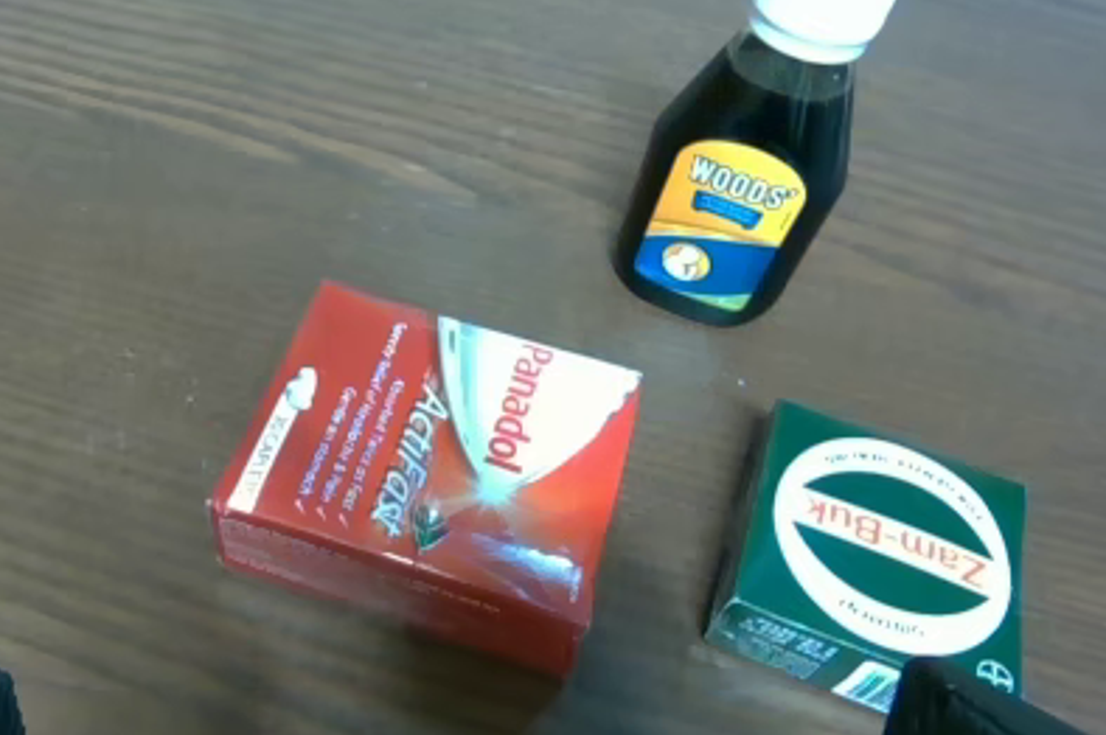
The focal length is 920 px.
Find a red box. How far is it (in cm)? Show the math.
Location: (416, 489)
Edge pixels: (260, 413), (604, 526)
Size in the image = √((604 − 260)² + (526 − 413)²) = 362 px
Physical size ≈ 8.3 cm
Distance from the camera = focal length × physical size / size in the image = 920 × 8.3 / 362 = 21.1 cm
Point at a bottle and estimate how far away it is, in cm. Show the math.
Location: (742, 172)
Edge pixels: (684, 90), (847, 144)
Size in the image = √((847 − 684)² + (144 − 90)²) = 172 px
Physical size ≈ 4.4 cm
Distance from the camera = focal length × physical size / size in the image = 920 × 4.4 / 172 = 23.5 cm
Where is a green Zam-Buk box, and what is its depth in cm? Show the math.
Location: (871, 582)
Edge pixels: (745, 524), (1020, 622)
Size in the image = √((1020 − 745)² + (622 − 524)²) = 292 px
Physical size ≈ 6.3 cm
Distance from the camera = focal length × physical size / size in the image = 920 × 6.3 / 292 = 19.8 cm
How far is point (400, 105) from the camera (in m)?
0.33
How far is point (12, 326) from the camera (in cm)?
25.9
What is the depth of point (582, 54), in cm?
36.3
